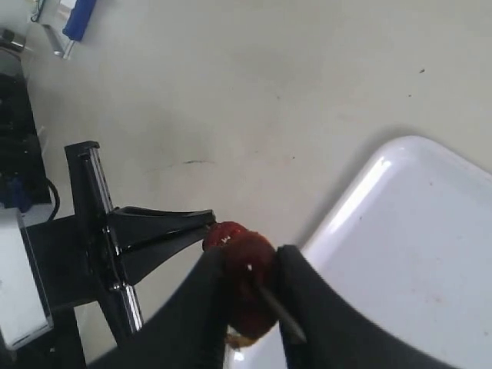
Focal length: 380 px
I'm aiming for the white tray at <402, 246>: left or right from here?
right

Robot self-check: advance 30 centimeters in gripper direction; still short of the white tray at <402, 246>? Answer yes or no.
No.

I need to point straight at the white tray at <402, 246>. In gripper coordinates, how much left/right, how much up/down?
Right by 10.7 centimeters; down by 6.6 centimeters.

